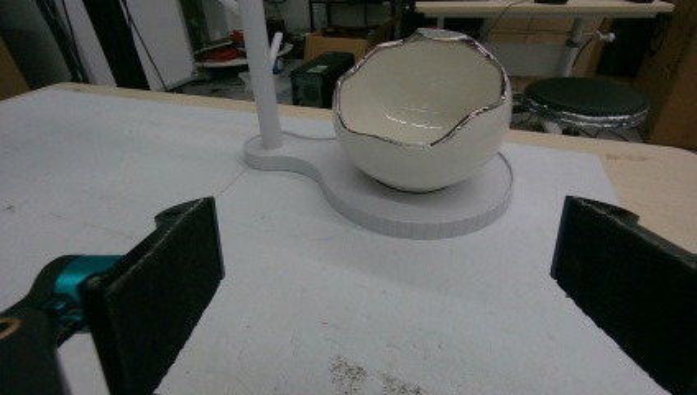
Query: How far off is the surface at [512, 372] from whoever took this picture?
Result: 17.8 centimeters
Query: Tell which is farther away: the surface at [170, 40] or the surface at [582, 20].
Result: The surface at [170, 40]
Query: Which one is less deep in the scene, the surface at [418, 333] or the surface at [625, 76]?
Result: The surface at [418, 333]
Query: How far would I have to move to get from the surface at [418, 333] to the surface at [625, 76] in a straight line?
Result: 250.7 centimeters
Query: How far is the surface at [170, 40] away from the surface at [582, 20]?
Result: 236.3 centimeters
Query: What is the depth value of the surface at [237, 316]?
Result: 21.0 centimeters
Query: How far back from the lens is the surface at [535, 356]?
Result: 18.4 centimeters
